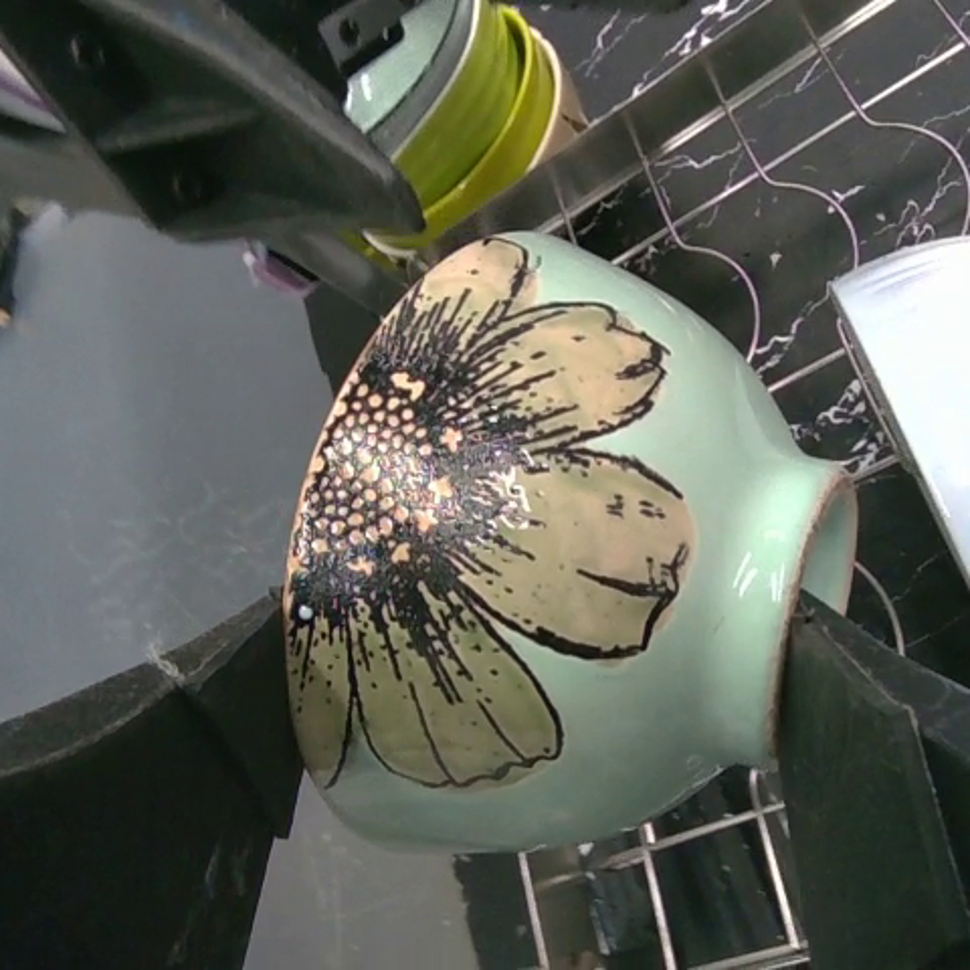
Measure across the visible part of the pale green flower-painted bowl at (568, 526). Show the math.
Physical size ~ 9.0 cm
Opposite edges: (430, 848), (681, 305)
Apparent size = sqrt((681 - 430)**2 + (848 - 305)**2) = 598 px
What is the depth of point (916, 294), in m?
0.17
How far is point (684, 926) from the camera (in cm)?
29.6
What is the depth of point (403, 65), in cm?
32.2
